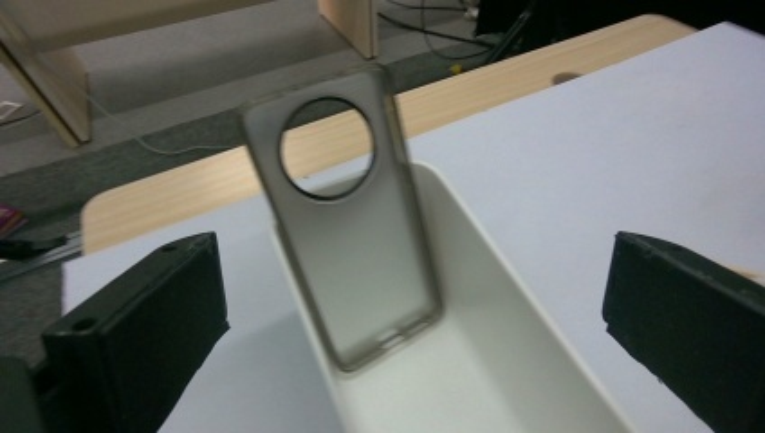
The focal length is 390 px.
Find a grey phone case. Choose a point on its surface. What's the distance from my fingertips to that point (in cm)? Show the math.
Where the fingertips would meet: pixel (415, 242), depth ≈ 11.4 cm
Grey phone case: pixel (354, 242), depth ≈ 22.2 cm
Forward = object depth - fingertip depth = 22.2 - 11.4 = 10.8 cm
Right of the fingertips ≈ -2.5 cm
Down from the fingertips ≈ 0.7 cm
Straight-line distance = sqrt(forward^2 + right^2 + down^2) = sqrt(10.8^2 + (-2.5)^2 + 0.7^2) = 11.1 cm
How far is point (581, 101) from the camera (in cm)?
42.6
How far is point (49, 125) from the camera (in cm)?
155.0
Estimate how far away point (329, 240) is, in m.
0.214
